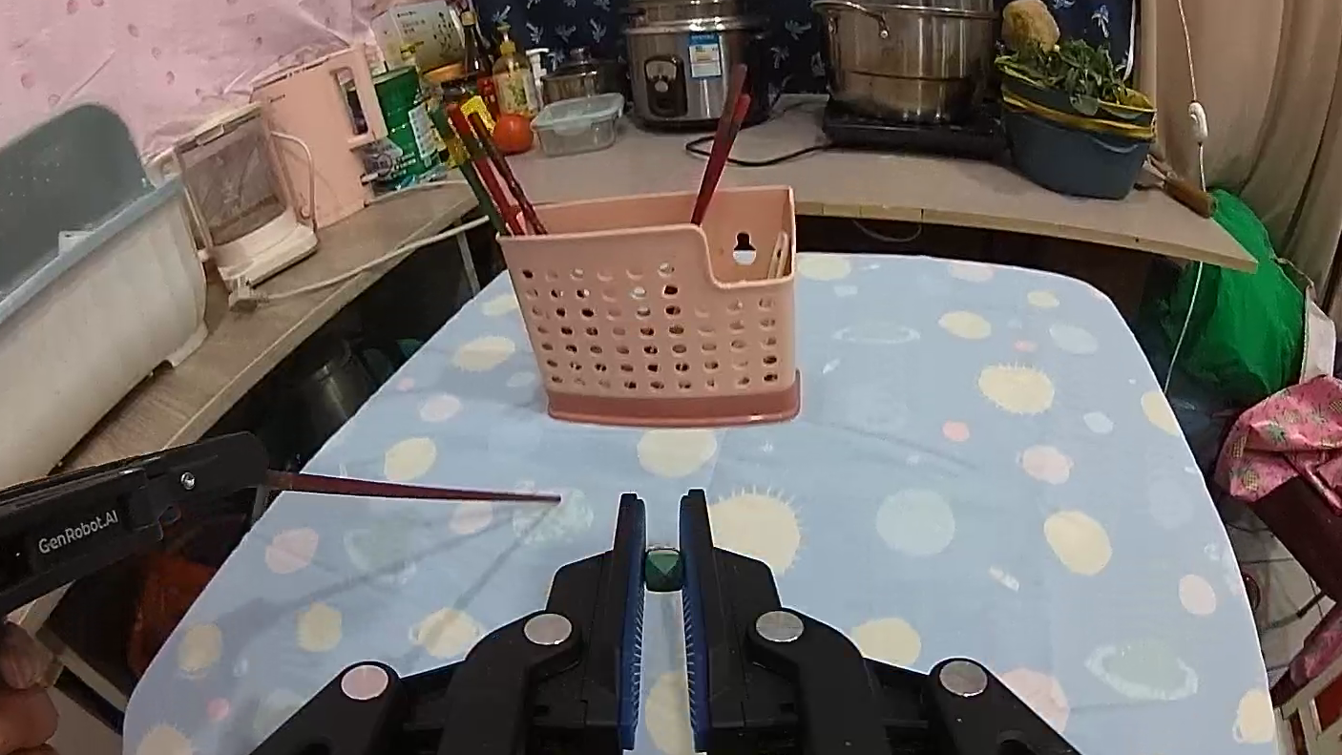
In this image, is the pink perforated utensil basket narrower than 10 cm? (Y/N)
N

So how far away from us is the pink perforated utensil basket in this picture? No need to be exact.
The pink perforated utensil basket sits about 37 cm away.

